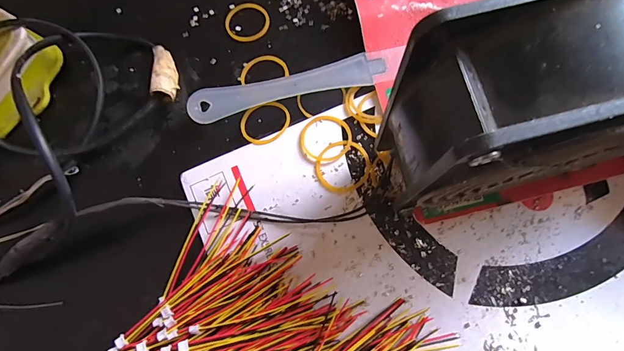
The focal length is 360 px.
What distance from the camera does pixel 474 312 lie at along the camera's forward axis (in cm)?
18.1

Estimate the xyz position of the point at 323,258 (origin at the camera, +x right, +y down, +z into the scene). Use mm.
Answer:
(7, 45, 198)

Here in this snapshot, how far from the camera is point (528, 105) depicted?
0.310ft

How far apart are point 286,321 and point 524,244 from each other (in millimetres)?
132

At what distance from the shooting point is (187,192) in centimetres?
21.6

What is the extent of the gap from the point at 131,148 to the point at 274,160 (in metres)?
0.090

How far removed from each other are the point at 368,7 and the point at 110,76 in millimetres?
171

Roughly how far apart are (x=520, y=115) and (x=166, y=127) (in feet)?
0.667

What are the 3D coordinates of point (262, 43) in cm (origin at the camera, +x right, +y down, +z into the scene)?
(-3.2, -8.8, 24.4)

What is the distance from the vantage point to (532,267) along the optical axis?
0.185 m

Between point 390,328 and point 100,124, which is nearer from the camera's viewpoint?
point 390,328

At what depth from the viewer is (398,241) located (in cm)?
19.6

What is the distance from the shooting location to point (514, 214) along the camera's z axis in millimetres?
194

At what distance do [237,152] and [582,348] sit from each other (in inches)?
8.21

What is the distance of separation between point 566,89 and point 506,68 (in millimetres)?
16

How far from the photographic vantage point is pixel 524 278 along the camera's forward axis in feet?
0.602

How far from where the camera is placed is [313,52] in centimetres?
23.7

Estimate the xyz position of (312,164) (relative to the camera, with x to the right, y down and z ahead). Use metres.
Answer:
(0.001, -0.006, 0.211)

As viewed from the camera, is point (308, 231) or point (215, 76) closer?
point (308, 231)

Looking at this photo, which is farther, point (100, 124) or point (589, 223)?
point (100, 124)

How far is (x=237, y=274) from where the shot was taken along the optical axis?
0.645ft
